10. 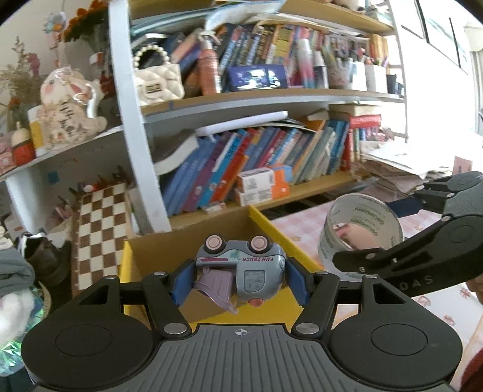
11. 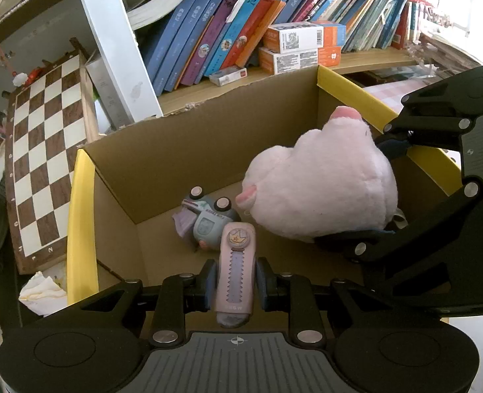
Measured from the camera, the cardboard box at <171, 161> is two hundred seventeen millimetres away.
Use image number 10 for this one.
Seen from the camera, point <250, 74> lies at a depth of four hundred ninety-four millimetres.
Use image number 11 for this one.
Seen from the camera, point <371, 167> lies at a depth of one hundred seventeen millimetres.
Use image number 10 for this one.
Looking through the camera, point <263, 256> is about one hundred thirty-one millimetres away.
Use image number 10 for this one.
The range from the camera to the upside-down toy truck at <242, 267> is one hundred twenty-eight millimetres.
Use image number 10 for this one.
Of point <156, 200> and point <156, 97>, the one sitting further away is point <156, 200>.
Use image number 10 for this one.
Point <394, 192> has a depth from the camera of six hundred thirteen millimetres.
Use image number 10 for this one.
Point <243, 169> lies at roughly six hundred two millimetres from the camera.
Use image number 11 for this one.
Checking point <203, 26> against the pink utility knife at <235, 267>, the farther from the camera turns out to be point <203, 26>.
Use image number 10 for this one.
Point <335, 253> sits one hundred seventy-six millimetres from the camera.
